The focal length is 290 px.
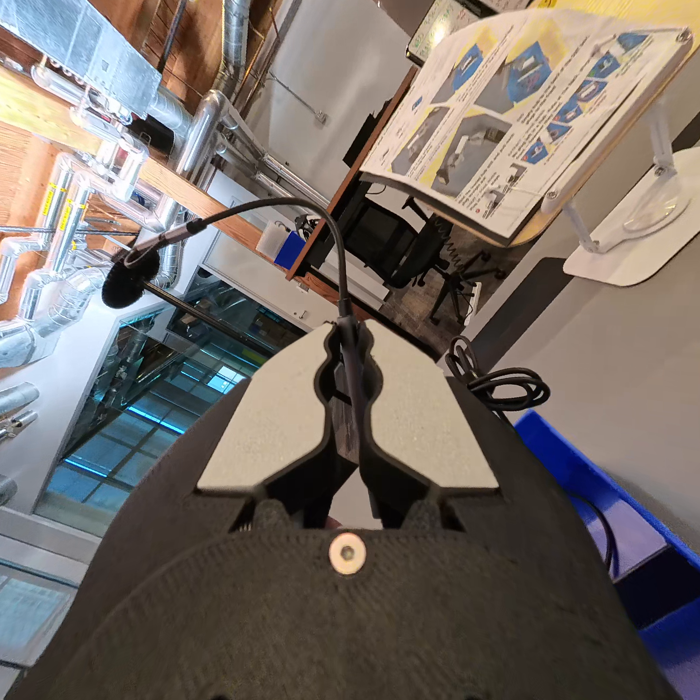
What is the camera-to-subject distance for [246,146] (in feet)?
11.26

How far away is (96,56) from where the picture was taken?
1547 mm

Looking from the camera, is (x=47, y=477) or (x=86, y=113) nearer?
(x=86, y=113)

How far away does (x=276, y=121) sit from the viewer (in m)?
3.97

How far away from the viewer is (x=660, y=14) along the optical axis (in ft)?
1.16

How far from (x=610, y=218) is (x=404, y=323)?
2629mm

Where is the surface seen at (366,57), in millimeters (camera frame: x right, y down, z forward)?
(219, -3773, 3787)

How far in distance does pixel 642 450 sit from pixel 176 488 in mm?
431

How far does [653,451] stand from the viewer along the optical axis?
0.30 m

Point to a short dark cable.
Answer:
[341, 252]

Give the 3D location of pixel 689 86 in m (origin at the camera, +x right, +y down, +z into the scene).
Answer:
(0.605, -0.470, 0.524)

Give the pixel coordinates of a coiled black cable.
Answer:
(500, 382)

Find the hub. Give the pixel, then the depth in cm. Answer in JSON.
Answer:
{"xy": [350, 382], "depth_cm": 13.7}

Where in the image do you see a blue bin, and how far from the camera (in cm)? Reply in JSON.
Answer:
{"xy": [606, 504], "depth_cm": 31.2}

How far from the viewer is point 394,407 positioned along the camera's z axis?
0.271 ft

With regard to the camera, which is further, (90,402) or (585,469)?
(90,402)

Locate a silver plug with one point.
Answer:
(159, 242)

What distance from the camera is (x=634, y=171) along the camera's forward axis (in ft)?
1.73

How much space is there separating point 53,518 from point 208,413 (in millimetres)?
5544

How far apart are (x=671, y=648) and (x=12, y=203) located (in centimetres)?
406.2

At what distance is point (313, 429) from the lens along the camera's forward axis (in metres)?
0.08

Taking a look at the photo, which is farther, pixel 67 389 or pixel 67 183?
pixel 67 389

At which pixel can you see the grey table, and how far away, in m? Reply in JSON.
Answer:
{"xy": [606, 363], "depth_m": 0.392}
